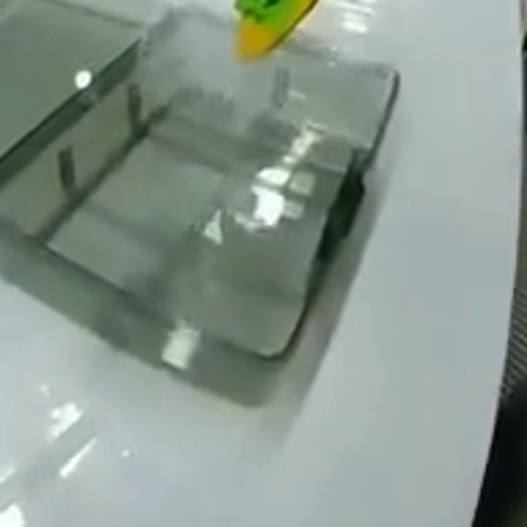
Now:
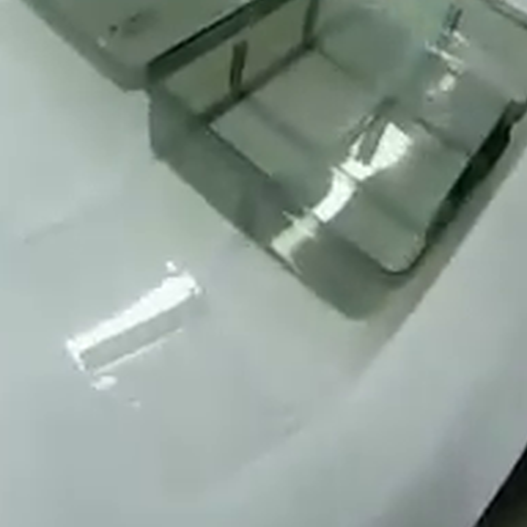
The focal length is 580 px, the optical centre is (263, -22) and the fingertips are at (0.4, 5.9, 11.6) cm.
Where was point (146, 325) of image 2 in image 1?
[38, 459]
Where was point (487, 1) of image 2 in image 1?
[315, 53]
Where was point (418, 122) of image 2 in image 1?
[268, 191]
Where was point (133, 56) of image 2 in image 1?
out of view
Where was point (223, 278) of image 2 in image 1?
[103, 395]
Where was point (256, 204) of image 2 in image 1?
[114, 313]
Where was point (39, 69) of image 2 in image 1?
out of view
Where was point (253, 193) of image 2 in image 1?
[109, 302]
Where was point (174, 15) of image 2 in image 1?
out of view
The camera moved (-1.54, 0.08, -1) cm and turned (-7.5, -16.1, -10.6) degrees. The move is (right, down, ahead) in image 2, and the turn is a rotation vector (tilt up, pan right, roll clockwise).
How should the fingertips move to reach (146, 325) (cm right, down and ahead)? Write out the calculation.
Same point in image 1: (38, 459)
Lens distortion: too large to triangulate
Depth by eye ≈ 16.8 cm
Right of the camera ≈ -4.0 cm
Down from the camera ≈ 11.8 cm
From the fingertips = (right, down, depth) − fingertips = (-4.0, 11.8, 16.8) − (0.4, 5.9, 11.6) = (-4.4, 5.9, 5.2) cm
Between the fingers? no
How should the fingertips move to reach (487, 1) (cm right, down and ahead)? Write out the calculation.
Same point in image 1: (315, 53)
Lens distortion: too large to triangulate
Depth by eye ≈ 27.2 cm
Right of the camera ≈ 11.1 cm
Down from the camera ≈ 1.2 cm
From the fingertips = (right, down, depth) − fingertips = (11.1, 1.2, 27.2) − (0.4, 5.9, 11.6) = (10.7, -4.7, 15.6) cm
Between the fingers? no
